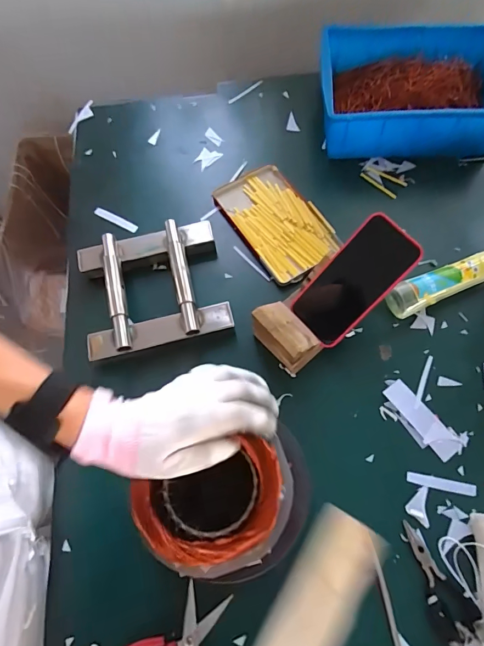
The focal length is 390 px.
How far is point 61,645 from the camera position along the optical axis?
1.349ft

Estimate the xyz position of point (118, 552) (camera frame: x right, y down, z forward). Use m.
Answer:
(-0.142, 0.267, 0.444)

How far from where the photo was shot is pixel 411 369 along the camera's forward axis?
1.657 ft

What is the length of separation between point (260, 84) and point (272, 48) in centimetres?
44.3

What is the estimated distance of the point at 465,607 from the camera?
0.385 m

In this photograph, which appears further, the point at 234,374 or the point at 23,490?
the point at 23,490

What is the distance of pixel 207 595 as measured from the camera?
0.414 meters

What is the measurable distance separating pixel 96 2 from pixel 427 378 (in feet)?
3.720

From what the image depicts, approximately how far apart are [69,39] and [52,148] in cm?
28.7

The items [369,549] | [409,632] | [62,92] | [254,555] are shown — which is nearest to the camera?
[369,549]

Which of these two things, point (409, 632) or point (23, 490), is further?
point (23, 490)

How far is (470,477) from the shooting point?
1.458ft

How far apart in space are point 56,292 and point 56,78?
2.052 feet

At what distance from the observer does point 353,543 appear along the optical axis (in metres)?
0.285

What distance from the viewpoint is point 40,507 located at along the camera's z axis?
19.48 inches

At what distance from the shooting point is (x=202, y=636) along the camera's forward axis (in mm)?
398

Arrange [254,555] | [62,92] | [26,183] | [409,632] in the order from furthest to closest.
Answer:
1. [62,92]
2. [26,183]
3. [409,632]
4. [254,555]

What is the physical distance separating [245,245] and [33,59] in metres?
1.014

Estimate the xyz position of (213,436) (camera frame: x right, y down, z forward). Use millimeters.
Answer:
(-22, 91, 307)

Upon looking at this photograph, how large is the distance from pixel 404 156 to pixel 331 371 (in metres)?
0.385

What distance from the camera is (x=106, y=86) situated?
1227mm

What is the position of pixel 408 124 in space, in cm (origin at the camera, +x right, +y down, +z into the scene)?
(25.0, -29.4, 59.0)

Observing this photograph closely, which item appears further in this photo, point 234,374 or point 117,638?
point 117,638
